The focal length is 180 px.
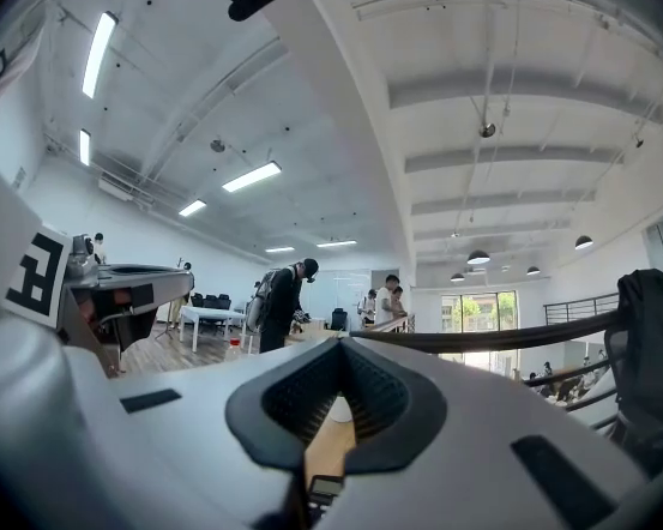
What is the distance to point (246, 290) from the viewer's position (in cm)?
686.9

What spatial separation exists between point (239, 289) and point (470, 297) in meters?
9.148

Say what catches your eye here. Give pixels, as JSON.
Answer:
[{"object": "calculator", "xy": [324, 491]}]

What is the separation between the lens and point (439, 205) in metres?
4.145

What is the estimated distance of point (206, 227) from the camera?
532.9 cm

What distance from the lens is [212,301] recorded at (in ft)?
17.204

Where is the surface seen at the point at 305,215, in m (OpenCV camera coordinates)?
(-0.824, -1.534, 5.447)

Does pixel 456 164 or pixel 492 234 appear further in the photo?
pixel 492 234

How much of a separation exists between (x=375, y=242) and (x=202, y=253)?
604.9 centimetres

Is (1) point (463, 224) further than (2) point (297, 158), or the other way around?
(1) point (463, 224)

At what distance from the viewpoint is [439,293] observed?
22.090 ft

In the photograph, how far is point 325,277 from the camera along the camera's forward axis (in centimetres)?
673.4

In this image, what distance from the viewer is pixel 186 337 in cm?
365.9

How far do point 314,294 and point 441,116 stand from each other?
622.4 cm

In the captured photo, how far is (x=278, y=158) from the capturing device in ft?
10.424

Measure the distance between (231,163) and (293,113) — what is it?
1.886 m

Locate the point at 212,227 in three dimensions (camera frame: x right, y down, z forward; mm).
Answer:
(-4061, -1233, 5513)

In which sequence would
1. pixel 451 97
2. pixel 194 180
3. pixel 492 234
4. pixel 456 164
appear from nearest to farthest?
pixel 451 97
pixel 456 164
pixel 194 180
pixel 492 234
